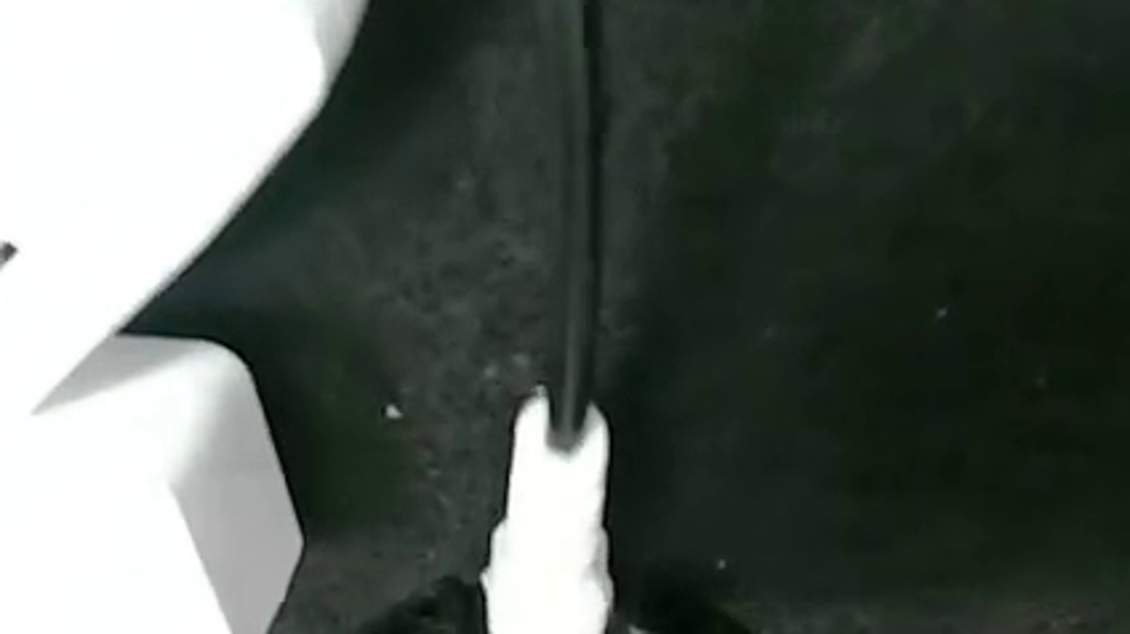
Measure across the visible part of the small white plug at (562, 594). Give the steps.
True size ~ 1.3 cm
Opposite edges: (483, 593), (614, 595)
Apparent size = sqrt((614 - 483)**2 + (595 - 593)**2) = 131 px
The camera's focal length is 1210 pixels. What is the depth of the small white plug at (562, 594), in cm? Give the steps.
Depth = focal length * true size / apparent size = 1210 * 1.3 / 131 = 12.0 cm
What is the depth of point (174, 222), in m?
0.08
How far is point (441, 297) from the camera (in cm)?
10.5
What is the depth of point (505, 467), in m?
0.12
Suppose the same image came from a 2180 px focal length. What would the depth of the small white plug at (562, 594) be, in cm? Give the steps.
Depth = focal length * true size / apparent size = 2180 * 1.3 / 131 = 21.6 cm
